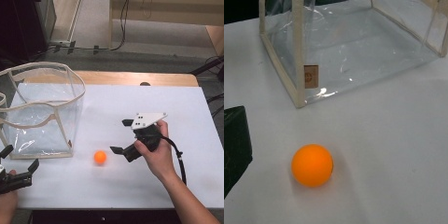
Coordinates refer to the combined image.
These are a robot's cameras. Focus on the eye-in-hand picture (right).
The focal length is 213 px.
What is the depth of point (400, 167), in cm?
22.1
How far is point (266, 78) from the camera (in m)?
0.32
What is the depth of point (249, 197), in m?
0.21
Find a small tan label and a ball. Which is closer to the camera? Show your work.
Small tan label: at (311, 77), depth ~ 25.5 cm
Ball: at (311, 164), depth ~ 18.8 cm
Compare the depths: 18.8 < 25.5
Closer to the camera: ball
